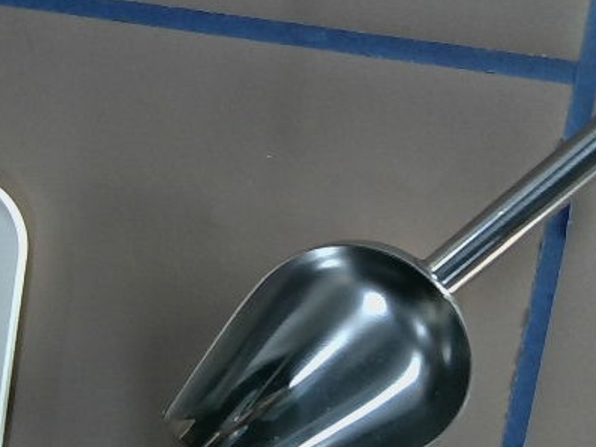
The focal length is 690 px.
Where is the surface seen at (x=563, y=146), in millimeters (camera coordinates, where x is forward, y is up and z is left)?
(265, 29, -100)

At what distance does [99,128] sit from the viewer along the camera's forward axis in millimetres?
333

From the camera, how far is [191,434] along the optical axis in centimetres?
31.9

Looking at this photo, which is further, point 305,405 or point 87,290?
point 87,290

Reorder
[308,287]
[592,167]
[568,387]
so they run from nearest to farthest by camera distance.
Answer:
[592,167]
[308,287]
[568,387]

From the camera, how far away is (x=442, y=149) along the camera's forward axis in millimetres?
318

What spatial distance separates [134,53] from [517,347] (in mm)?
225

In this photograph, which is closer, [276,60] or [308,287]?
[308,287]

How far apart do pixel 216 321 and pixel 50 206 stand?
9.9 cm

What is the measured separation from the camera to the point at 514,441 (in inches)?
12.68

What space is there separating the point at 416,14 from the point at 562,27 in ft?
0.208

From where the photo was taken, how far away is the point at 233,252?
1.083 feet

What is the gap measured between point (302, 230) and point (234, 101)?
0.068m

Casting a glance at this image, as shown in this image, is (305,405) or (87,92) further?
(87,92)

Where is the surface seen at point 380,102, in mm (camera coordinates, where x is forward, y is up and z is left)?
(320, 55, -38)

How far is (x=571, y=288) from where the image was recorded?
12.44 inches

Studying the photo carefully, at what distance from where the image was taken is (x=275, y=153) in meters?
0.326

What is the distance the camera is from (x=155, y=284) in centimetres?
33.5

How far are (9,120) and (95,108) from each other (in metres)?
0.044

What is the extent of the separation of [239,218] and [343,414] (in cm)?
10.2

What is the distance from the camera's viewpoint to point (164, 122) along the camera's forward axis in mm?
330

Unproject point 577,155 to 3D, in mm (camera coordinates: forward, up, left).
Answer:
(261, 25, -103)

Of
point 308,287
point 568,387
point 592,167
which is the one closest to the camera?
point 592,167
